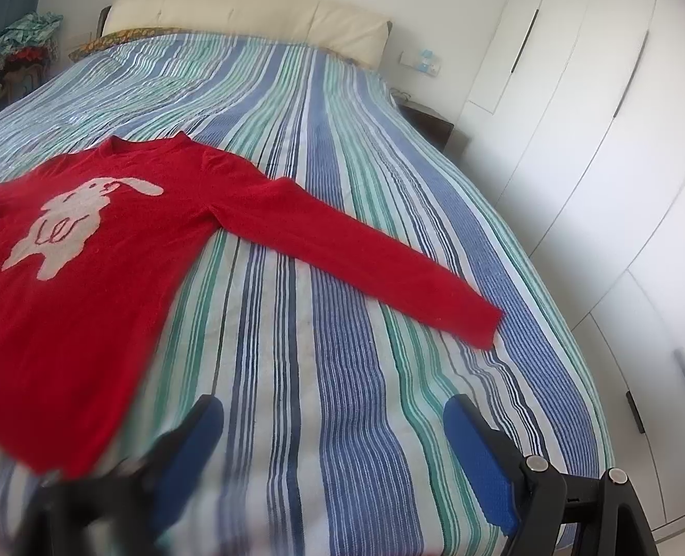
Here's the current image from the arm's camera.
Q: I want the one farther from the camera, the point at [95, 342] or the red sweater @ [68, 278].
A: The red sweater @ [68, 278] lies farther out.
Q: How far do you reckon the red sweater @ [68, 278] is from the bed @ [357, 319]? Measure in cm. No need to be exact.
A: I get 23 cm.
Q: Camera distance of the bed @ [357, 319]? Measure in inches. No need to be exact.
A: Depth: 9 in.
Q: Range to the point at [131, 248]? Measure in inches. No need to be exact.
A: 9 in.
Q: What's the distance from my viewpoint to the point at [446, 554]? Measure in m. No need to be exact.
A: About 0.10 m.
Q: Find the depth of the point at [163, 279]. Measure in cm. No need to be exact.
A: The depth is 21 cm.
